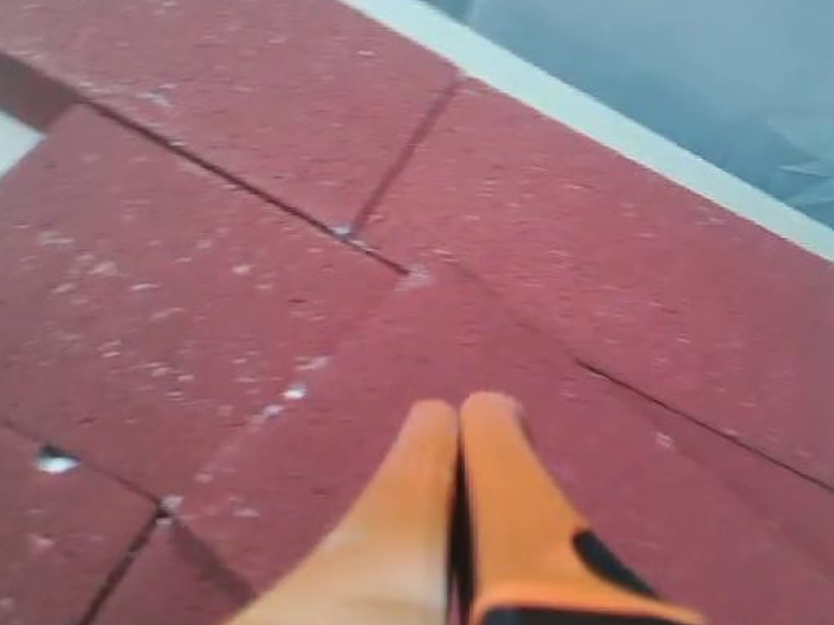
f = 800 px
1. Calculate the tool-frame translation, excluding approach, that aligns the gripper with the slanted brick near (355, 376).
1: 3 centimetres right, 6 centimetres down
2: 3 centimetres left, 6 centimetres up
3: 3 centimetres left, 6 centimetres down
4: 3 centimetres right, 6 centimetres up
3: 3 centimetres left, 6 centimetres down
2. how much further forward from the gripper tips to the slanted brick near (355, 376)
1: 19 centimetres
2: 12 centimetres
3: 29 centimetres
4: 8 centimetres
2: 12 centimetres
